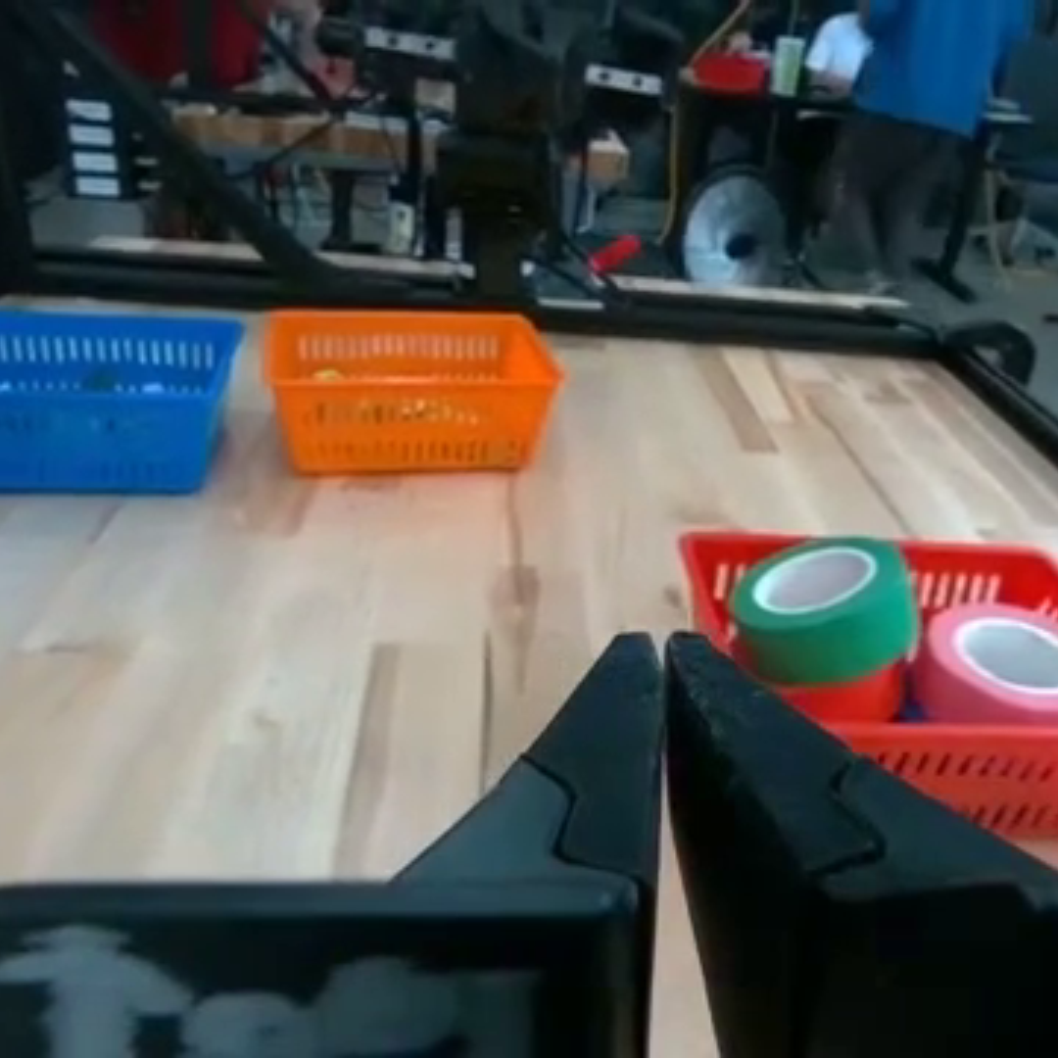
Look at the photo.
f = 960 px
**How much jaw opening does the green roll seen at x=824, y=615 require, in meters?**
Around 0.058 m across.

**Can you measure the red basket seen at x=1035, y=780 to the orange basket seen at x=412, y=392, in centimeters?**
Somewhere around 32.4 cm.

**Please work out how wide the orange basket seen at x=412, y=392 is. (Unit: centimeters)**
Approximately 13.8 cm.

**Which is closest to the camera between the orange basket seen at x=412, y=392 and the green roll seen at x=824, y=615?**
The closer one is the green roll.

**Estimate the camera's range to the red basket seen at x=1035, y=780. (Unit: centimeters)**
29.8 cm or so.

